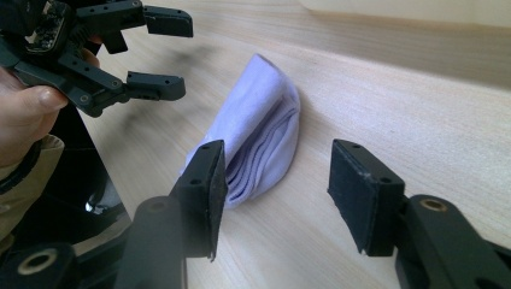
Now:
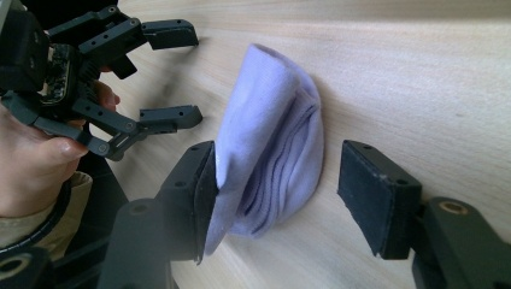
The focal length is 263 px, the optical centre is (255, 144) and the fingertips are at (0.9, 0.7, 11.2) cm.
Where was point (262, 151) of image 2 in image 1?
[250, 134]
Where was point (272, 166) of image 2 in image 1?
[255, 150]
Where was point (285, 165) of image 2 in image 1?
[265, 150]
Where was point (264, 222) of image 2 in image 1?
[241, 193]
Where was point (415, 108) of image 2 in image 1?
[365, 123]
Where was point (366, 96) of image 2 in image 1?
[334, 110]
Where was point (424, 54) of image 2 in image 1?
[378, 86]
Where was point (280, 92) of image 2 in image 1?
[271, 91]
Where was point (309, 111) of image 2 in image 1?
[290, 112]
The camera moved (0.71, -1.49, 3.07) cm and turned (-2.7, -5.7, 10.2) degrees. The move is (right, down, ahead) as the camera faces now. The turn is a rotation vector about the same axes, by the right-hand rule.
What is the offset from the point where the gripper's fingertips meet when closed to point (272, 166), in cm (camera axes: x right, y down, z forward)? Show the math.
In image 1: (255, 150)
Lens distortion: small
Without the rotation = (255, 150) rotated by (2.7, 5.7, -10.2) degrees = (281, 135)
Disparity in y = 135 - 166 = -31 px
Pixels from centre = 135 - 144 = -9 px
Depth = (focal length * move down - pixels from centre * move ahead) / disparity = (263 * (-1.49) - (-9) * 3.07) / (-31) = (-391.87 - (-27.63)) / (-31) = -364.24 / (-31) = 11.7 cm
Right of the camera = (x - centre x) * depth / focal length = (272 - 255) * 11.7 / 263 = 0.8 cm
Down from the camera = (y - centre y) * depth / focal length = (166 - 144) * 11.7 / 263 = 1.0 cm
From the fingertips = (right, down, depth) - fingertips = (0.8, 1.0, 11.7) - (0.9, 0.7, 11.2) = (-0.1, 0.3, 0.5) cm
Between the fingers? yes
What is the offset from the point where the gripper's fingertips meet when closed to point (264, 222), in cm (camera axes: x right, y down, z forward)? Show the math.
In image 1: (241, 193)
Lens distortion: small
Without the rotation = (241, 193) rotated by (2.7, 5.7, -10.2) degrees = (275, 180)
Disparity in y = 180 - 222 = -42 px
Pixels from centre = 180 - 144 = 36 px
Depth = (focal length * move down - pixels from centre * move ahead) / disparity = (263 * (-1.49) - 36 * 3.07) / (-42) = (-391.87 - 110.52) / (-42) = -502.39 / (-42) = 12.0 cm
Right of the camera = (x - centre x) * depth / focal length = (264 - 255) * 12.0 / 263 = 0.4 cm
Down from the camera = (y - centre y) * depth / focal length = (222 - 144) * 12.0 / 263 = 3.6 cm
From the fingertips = (right, down, depth) - fingertips = (0.4, 3.6, 12.0) - (0.9, 0.7, 11.2) = (-0.5, 2.9, 0.8) cm
Between the fingers? no
